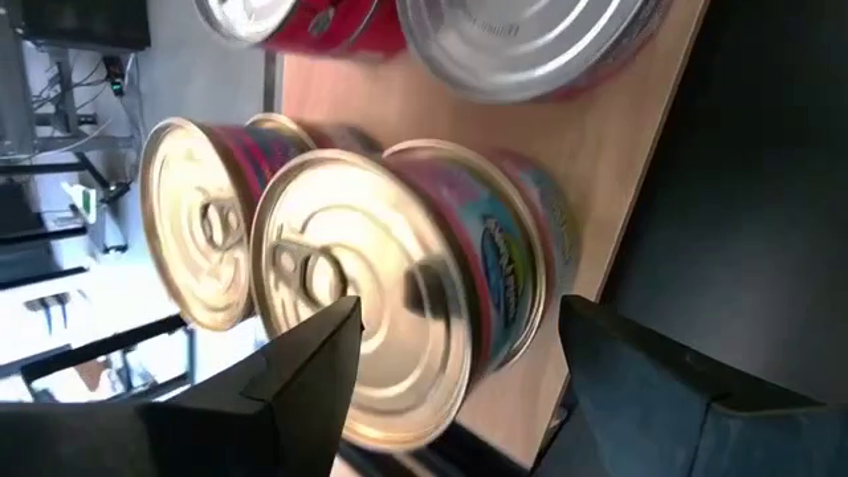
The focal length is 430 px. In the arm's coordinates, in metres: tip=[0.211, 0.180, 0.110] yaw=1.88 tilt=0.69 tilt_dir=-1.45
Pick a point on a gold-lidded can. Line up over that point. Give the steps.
Gold-lidded can: pixel (396, 298)
Where the gripper would land: (472, 314)
Offset right in the picture ≈ -0.019 m
Offset up in the picture ≈ 0.002 m
Picture right, in the arm's axes = (cos(yaw), sin(yaw)) = (cos(1.88), sin(1.88)) = (-0.304, 0.953)
Picture up, in the arm's axes = (-sin(yaw), cos(yaw)) = (-0.953, -0.304)
Move = offset right × picture right + offset up × picture up = -0.019 × (-0.304, 0.953) + 0.002 × (-0.953, -0.304) = (0.004, -0.019) m
Target = tip + move = (0.211, 0.180) + (0.004, -0.019) = (0.215, 0.161) m
Length of the move = √(0.004² + (-0.019)²) = 0.019 m
Lined up to begin with (within 0.02 m)? 0.019 < 0.02, so yes
